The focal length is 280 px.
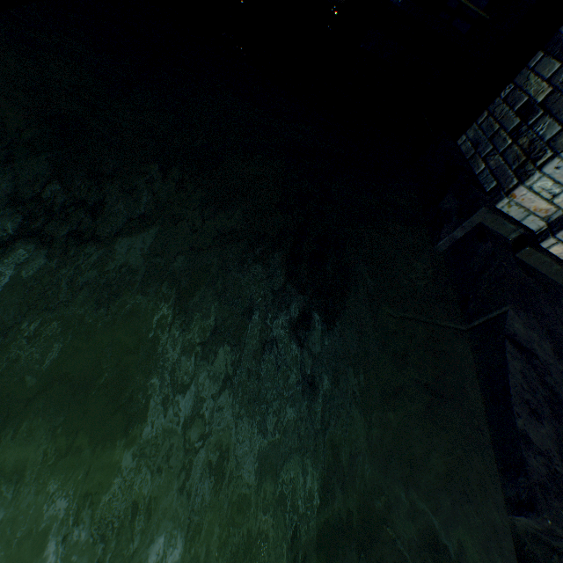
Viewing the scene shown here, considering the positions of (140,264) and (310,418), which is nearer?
(310,418)

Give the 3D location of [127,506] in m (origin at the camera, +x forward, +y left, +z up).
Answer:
(0.85, 0.46, -0.68)

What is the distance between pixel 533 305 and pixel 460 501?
3.40ft

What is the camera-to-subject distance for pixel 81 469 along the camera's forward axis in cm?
85

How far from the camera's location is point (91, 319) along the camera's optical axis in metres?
1.09

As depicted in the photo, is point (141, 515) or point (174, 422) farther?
point (174, 422)

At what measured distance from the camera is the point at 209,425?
1.04 m

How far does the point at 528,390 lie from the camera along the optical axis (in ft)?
4.17

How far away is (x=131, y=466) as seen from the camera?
90 cm

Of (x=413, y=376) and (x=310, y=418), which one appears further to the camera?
(x=413, y=376)

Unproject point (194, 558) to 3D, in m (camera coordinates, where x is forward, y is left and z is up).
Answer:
(0.84, 0.26, -0.82)

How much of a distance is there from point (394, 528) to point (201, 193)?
5.87 feet

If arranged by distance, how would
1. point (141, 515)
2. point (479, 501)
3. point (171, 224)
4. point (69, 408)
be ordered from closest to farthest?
point (141, 515) → point (69, 408) → point (479, 501) → point (171, 224)

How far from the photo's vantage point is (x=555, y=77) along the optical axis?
163cm

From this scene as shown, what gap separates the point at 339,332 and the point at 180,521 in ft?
3.18

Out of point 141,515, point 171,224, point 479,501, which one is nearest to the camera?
point 141,515

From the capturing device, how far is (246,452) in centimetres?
104

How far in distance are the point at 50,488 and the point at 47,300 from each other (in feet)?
2.06

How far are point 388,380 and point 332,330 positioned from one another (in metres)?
0.36

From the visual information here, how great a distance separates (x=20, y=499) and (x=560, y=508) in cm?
178

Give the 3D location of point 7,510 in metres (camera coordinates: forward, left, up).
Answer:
(0.76, 0.74, -0.62)

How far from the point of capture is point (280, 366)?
1275 mm

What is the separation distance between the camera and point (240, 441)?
3.45ft
